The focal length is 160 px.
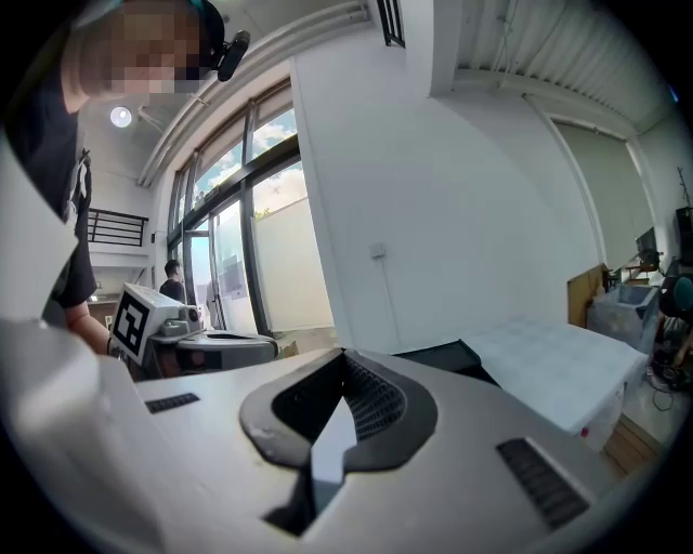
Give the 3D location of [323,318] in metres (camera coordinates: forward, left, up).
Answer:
(1.437, 0.213, -0.405)

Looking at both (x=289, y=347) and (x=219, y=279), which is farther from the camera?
(x=219, y=279)

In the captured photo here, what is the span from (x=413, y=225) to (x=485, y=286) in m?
0.570

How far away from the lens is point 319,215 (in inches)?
42.16

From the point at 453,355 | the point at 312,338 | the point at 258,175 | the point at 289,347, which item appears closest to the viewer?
the point at 453,355

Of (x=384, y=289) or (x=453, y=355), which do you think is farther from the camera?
(x=384, y=289)

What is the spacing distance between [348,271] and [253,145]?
2.264 metres

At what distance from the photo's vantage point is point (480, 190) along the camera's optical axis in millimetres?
786

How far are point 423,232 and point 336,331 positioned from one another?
827 millimetres

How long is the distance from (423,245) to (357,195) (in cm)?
53.0

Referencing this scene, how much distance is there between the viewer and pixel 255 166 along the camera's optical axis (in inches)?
61.90

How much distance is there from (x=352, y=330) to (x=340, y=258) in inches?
18.64

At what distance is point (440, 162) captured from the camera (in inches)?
33.65

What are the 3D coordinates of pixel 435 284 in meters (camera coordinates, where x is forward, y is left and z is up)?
(0.885, -0.520, -0.059)

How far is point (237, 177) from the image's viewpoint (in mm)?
1655

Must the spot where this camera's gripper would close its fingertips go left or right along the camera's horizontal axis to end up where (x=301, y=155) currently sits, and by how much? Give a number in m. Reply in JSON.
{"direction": "left", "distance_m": 0.360}

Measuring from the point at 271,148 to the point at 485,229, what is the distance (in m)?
2.194

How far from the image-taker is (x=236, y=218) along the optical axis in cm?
175.2

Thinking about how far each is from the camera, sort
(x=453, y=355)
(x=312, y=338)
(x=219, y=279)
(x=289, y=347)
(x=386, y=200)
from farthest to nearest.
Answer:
(x=219, y=279), (x=312, y=338), (x=289, y=347), (x=386, y=200), (x=453, y=355)

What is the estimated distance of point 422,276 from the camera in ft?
2.978

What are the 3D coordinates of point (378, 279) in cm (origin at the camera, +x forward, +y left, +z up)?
(98.1, -19.2, -3.5)

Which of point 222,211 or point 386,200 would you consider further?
point 222,211

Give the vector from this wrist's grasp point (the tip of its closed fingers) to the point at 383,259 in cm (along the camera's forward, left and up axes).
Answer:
(86.7, -23.2, 14.3)

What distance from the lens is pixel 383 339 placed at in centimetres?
96.4

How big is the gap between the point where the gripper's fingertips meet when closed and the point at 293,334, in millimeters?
1619

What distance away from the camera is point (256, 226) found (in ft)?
5.510

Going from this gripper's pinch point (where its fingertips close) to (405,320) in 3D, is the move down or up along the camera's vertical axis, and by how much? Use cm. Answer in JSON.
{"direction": "down", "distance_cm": 23.0}
